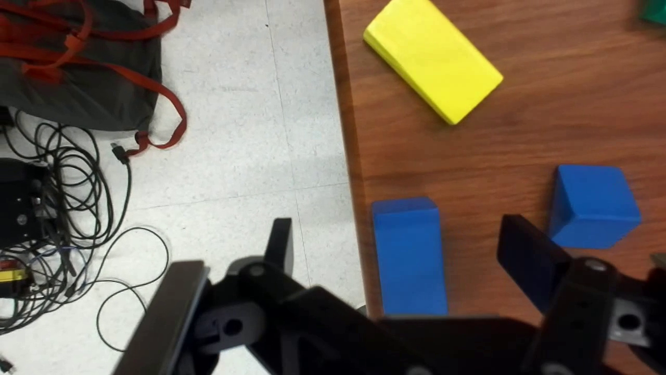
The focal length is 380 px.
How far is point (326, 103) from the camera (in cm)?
91.4
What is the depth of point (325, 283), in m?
0.982
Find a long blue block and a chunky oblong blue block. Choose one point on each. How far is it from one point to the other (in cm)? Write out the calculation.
Long blue block: at (406, 217), depth ~ 15.7 cm
Chunky oblong blue block: at (595, 214), depth ~ 16.4 cm
Difference across the image ~ 8.2 cm
Depth difference = 16.4 - 15.7 = 0.7 cm
Total distance = sqrt(difference across the image**2 + depth difference**2) = sqrt(8.2**2 + 0.7**2) = 8.2 cm
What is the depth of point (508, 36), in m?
0.176
